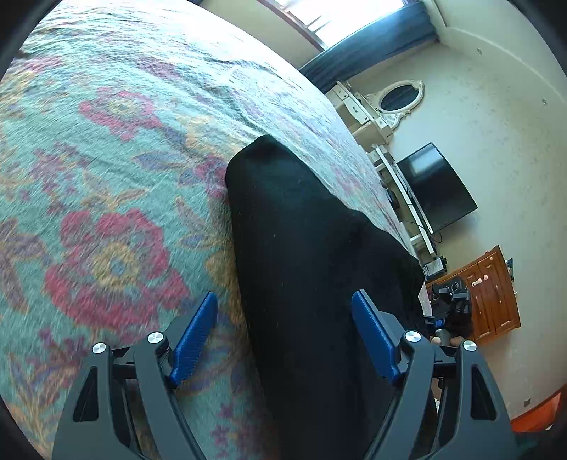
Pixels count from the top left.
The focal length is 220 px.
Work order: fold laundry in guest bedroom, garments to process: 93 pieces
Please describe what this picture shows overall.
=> A dark piece of cloth lies on a bed with a flowery cover, with gripper fingers that have blue pads reaching in from the bottom. The view is strongly tilted, and the room behind has pale walls, a television, a white dresser with an oval mirror and a brown wooden door.
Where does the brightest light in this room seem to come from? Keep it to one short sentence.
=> The brightest light comes from the window at the top of the view.
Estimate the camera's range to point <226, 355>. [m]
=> 0.092 m
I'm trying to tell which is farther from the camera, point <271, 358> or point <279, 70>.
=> point <279, 70>
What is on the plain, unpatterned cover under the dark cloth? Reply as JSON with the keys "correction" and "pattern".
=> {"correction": "The cover is not plain", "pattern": "flowers"}
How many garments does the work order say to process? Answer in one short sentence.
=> The work order says to process 93 pieces.
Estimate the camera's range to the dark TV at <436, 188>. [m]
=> 1.439 m
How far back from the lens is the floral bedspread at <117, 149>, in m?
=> 0.093 m
